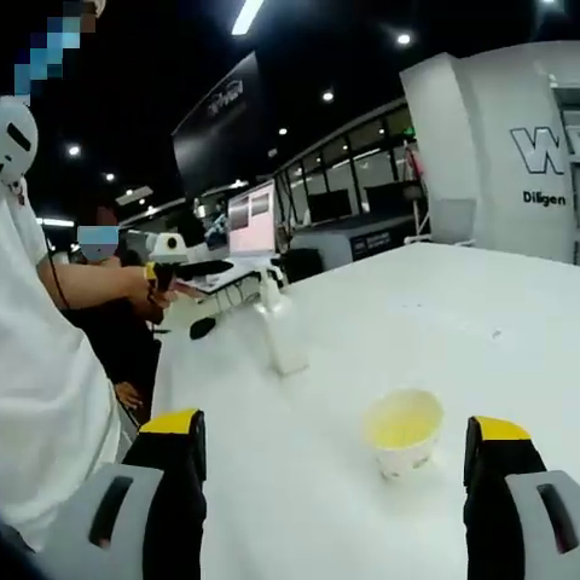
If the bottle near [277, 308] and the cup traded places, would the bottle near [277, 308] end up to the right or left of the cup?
right
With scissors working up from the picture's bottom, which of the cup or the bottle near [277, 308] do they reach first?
the cup
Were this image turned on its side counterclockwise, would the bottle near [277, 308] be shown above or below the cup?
below
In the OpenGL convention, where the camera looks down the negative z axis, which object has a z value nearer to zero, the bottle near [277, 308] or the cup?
the cup
